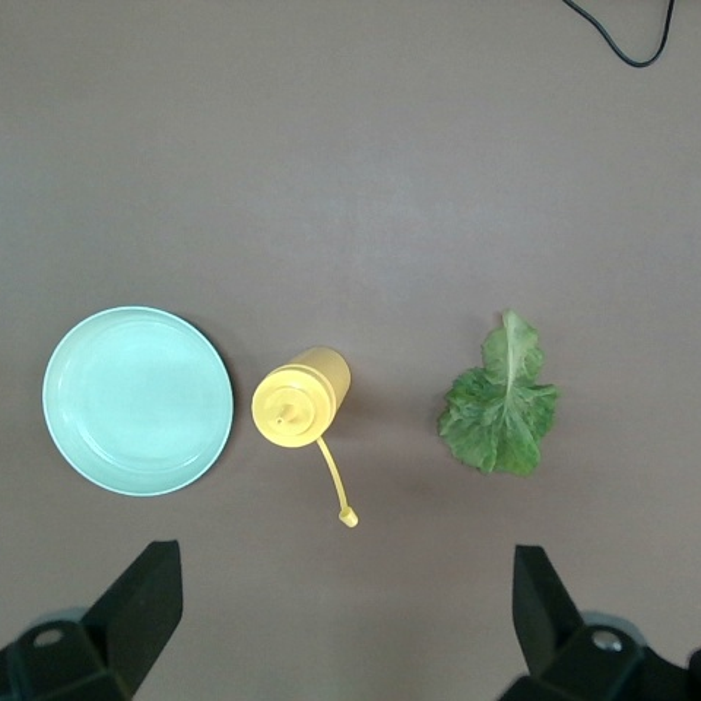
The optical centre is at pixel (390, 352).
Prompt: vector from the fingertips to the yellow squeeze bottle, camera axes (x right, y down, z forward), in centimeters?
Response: [-5.6, -2.3, 26.1]

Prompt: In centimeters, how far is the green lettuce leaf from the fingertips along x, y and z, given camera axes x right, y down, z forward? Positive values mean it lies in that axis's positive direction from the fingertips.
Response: [12.6, 0.0, 41.7]

